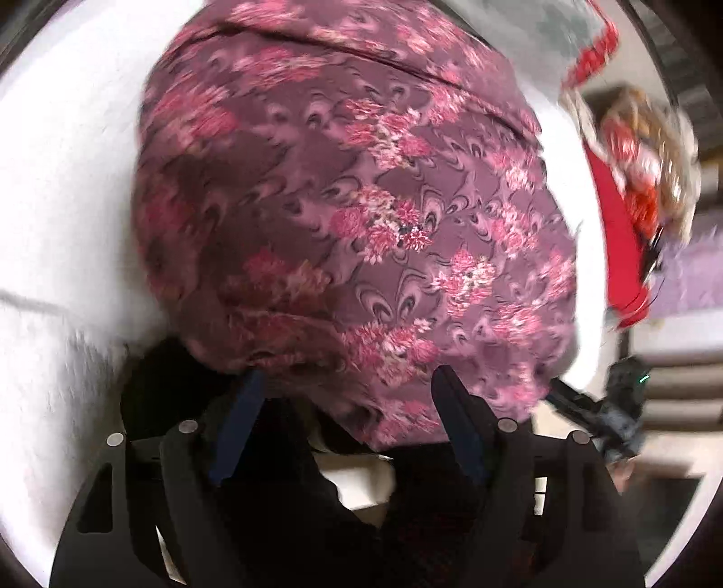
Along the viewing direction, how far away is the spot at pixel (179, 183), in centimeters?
13.2 centimeters

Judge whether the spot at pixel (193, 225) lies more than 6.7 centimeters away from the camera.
yes

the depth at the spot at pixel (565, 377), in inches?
12.2 inches

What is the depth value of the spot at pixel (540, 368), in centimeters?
25.9 centimeters

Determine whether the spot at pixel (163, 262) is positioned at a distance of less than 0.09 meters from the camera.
no

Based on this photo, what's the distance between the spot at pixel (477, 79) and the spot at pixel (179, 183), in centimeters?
30.7 centimeters

